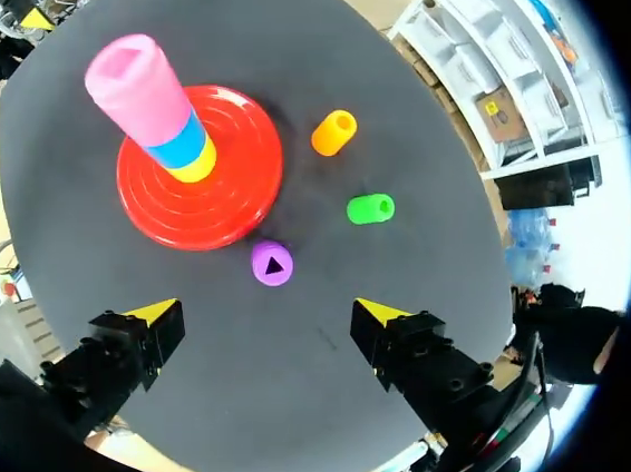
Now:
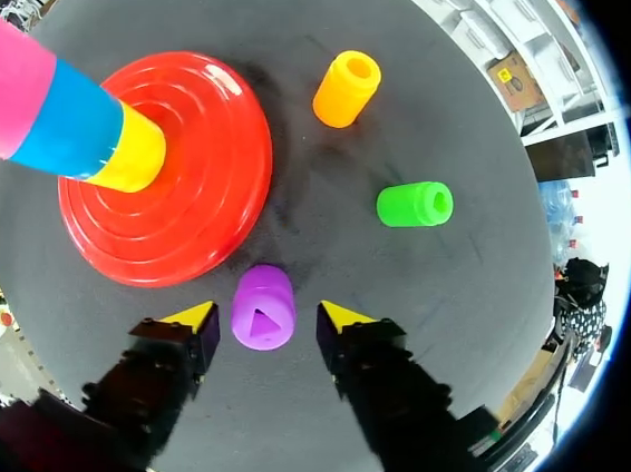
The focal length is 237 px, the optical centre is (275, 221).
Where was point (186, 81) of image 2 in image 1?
[229, 112]
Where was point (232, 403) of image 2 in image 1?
[234, 354]
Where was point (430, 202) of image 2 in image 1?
[378, 206]
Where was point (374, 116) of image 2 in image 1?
[351, 148]
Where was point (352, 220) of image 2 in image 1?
[330, 217]
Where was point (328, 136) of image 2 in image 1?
[319, 160]
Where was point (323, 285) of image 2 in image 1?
[308, 257]
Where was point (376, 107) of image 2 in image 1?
[354, 142]
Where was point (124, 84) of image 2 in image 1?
hidden
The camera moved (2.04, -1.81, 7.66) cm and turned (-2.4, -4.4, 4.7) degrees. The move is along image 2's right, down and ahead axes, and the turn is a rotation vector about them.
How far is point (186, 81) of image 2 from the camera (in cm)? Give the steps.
Match in image 1: (229, 112)
Lens distortion: too large to triangulate
Estimated depth ≈ 12.6 cm
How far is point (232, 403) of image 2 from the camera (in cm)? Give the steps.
Match in image 1: (234, 354)
Lens distortion: too large to triangulate
Estimated depth ≈ 15.1 cm
